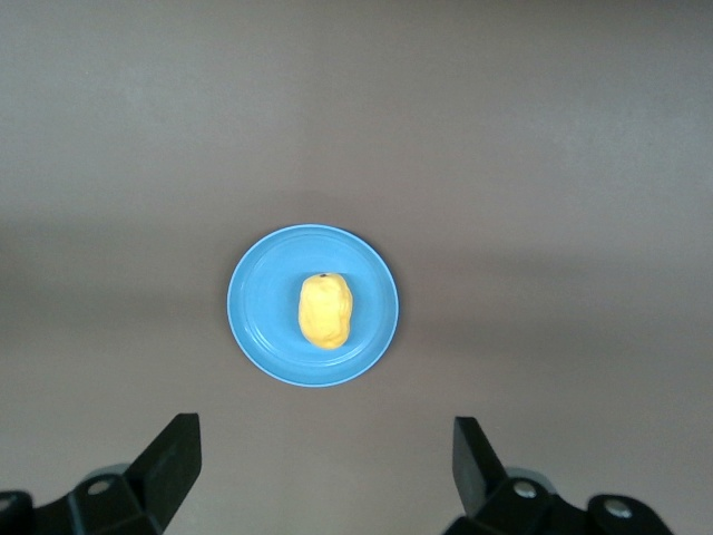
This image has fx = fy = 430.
Would you say the point at (49, 366) sits under 90 cm away from the camera?
yes
When you look at this photo, can you tell me which of the two, the point at (107, 305) or the point at (274, 23), is positioned farther away from the camera that took it?
the point at (107, 305)
Give the 3D distance separating the point at (334, 409) and the point at (107, 305).
around 31.0 cm
